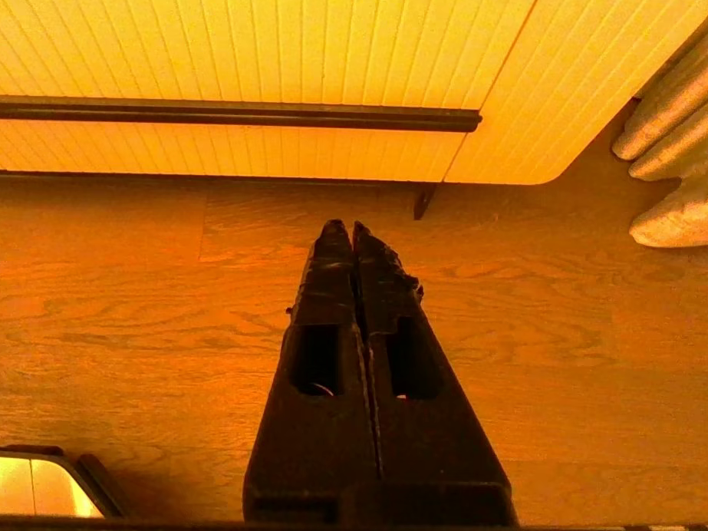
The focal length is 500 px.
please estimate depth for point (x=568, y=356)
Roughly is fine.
727 millimetres

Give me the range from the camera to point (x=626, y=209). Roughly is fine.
835 millimetres

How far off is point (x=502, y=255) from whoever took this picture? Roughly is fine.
780 millimetres

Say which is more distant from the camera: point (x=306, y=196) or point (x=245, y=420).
Point (x=306, y=196)

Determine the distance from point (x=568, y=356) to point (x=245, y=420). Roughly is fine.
458 millimetres

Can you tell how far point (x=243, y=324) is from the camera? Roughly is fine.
703 millimetres

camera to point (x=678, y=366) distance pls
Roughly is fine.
736 millimetres

